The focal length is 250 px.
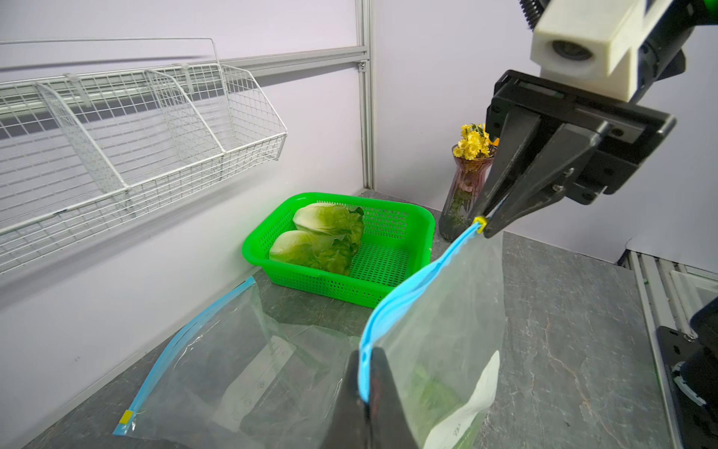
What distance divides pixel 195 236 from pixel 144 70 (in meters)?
0.277

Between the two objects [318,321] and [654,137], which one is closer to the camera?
[654,137]

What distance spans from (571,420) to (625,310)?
26.2 centimetres

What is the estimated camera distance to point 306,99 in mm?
630

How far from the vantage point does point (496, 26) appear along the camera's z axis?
0.554 m

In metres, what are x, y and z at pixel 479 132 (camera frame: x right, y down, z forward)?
(0.239, -0.170, 0.517)

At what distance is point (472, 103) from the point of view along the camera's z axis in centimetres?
64.4

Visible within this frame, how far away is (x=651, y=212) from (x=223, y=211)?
0.928 metres

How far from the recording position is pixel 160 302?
0.484 metres

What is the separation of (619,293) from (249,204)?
79.8cm

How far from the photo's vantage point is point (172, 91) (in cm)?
38.3

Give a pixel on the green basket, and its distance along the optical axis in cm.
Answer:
(264, 248), 54.9 cm

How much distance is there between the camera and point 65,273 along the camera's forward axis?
1.222 feet

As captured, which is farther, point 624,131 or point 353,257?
point 353,257

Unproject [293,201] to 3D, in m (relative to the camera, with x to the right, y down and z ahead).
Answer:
(-0.175, -0.047, 0.641)

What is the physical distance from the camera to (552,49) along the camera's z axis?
10.3 cm

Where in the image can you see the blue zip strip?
[407, 288]

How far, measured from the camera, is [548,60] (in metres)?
0.109
